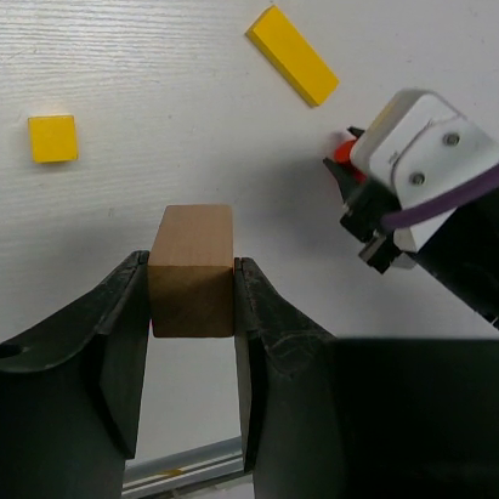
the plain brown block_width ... 2.3 cm
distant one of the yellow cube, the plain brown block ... The yellow cube
